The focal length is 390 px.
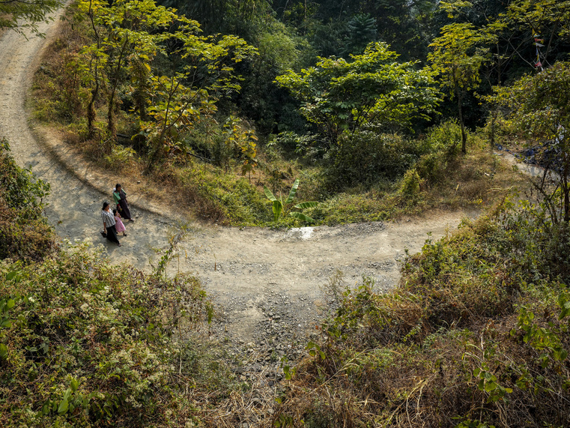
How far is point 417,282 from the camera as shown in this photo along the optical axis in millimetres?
7682

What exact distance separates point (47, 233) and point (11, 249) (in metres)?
0.85

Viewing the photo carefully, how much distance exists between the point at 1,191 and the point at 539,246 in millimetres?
10775

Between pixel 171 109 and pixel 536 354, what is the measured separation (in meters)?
11.8

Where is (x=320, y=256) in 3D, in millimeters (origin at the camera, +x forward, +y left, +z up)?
(10052, -867, -1077)

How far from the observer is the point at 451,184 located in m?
13.2

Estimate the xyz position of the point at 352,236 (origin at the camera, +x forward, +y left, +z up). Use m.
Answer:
(10.95, -1.82, -0.61)

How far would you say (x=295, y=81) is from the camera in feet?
54.6

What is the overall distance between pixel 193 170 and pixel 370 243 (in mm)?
6300

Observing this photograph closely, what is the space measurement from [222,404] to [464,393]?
2.98 meters

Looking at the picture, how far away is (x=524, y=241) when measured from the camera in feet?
25.8

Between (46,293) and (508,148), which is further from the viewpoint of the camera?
(508,148)

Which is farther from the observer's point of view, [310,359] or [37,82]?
[37,82]

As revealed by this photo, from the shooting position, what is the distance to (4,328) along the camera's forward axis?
4.39 metres

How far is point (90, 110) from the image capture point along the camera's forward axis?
1338 centimetres

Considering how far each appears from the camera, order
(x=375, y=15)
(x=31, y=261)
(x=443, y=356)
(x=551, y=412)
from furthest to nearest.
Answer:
(x=375, y=15) > (x=31, y=261) > (x=443, y=356) > (x=551, y=412)

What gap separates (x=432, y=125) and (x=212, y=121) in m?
11.9

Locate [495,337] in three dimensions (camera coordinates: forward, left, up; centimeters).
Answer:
(530, -269, -158)

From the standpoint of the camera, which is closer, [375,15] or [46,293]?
[46,293]

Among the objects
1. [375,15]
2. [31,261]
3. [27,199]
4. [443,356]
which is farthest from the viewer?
[375,15]

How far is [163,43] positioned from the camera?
2142 centimetres

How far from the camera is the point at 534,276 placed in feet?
22.6

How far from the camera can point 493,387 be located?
13.0 feet
